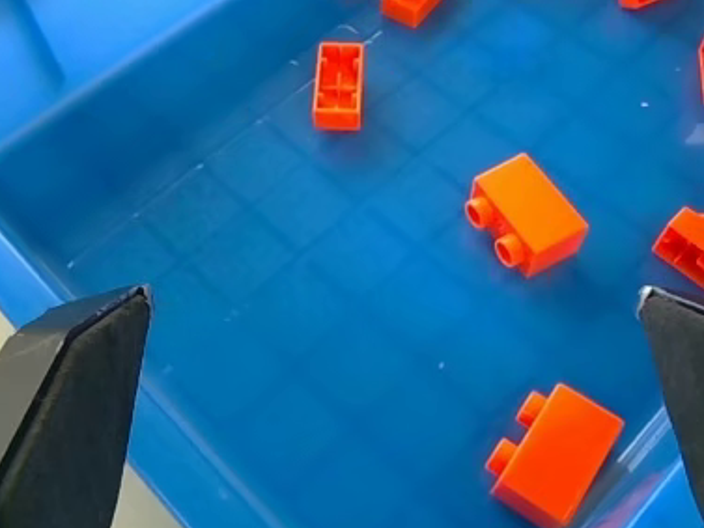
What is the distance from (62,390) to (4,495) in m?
0.013

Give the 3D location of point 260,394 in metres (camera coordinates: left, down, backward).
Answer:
(0.025, 0.035, -0.198)

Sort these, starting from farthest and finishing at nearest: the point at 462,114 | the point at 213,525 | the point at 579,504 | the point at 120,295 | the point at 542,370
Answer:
the point at 462,114 > the point at 542,370 > the point at 579,504 > the point at 213,525 > the point at 120,295

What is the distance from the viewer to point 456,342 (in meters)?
0.204

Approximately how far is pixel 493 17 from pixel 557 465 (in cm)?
16.1

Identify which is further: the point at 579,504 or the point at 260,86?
the point at 260,86

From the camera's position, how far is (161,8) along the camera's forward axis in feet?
0.826

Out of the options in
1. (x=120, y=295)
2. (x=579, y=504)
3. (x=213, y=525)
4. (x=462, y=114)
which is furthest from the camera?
(x=462, y=114)

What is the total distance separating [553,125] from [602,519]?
12.3cm

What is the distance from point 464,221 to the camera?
22.2 cm

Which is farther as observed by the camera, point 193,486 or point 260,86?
point 260,86

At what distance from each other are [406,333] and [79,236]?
103mm

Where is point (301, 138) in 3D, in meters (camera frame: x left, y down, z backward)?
(0.016, -0.040, -0.239)

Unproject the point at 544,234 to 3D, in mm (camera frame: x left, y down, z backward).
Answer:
(-52, -8, -202)

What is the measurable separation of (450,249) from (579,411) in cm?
6.2

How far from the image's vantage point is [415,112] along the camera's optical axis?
0.242 m

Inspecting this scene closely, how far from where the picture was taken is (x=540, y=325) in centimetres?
20.5

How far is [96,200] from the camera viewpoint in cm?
22.9

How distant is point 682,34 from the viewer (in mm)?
254

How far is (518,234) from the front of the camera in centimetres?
20.3

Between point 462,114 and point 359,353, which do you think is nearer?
point 359,353

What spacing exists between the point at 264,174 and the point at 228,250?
0.029 metres

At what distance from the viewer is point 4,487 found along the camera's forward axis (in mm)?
62
